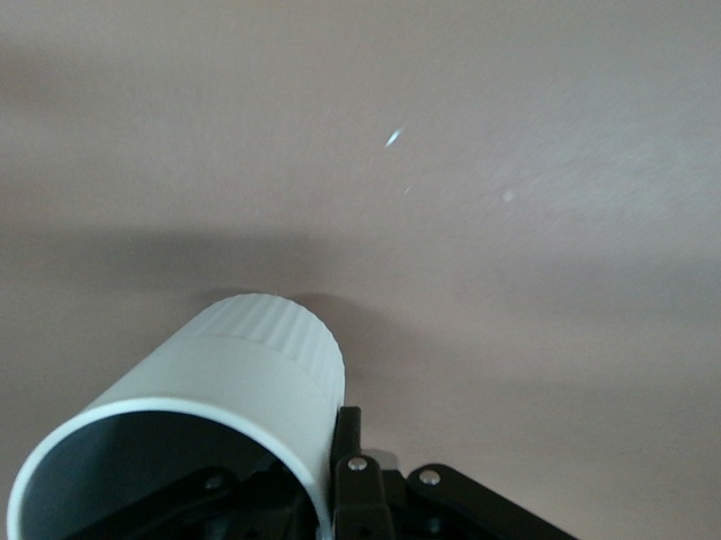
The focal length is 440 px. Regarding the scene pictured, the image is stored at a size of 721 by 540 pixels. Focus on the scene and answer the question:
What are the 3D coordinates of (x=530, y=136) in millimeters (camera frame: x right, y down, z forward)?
(80, -65, 209)

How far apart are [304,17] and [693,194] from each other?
20.4 cm

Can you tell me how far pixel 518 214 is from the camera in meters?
0.214

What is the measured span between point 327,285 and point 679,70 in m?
0.195

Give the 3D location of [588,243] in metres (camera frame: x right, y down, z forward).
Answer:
(0.111, -0.014, 0.214)

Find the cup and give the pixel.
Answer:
(208, 417)

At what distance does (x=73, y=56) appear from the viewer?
0.702 ft

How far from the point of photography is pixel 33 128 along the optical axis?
0.721ft

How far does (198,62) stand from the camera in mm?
211

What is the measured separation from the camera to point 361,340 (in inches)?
8.92

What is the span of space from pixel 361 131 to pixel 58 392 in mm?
217

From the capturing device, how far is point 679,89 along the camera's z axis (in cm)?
20.2

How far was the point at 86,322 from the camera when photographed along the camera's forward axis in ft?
0.761

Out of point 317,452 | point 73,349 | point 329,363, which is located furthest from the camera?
point 73,349

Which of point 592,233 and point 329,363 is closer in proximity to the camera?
point 329,363

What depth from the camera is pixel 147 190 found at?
22.1 cm

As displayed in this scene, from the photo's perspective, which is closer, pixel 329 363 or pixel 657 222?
pixel 329 363

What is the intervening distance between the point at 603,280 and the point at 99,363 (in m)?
0.267
